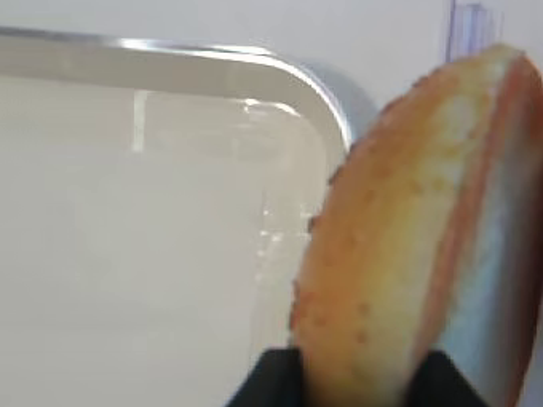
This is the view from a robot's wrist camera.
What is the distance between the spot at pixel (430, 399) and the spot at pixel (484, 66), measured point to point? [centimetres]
It comes to 5.7 cm.
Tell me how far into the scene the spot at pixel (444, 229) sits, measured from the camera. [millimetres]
The camera is 108 mm from the spot at pixel (444, 229).
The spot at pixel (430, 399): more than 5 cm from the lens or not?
yes
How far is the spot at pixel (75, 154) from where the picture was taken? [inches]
9.5 in, roughly.
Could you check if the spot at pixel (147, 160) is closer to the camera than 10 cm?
no
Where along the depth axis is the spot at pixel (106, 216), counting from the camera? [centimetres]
Roughly 24.0 cm.
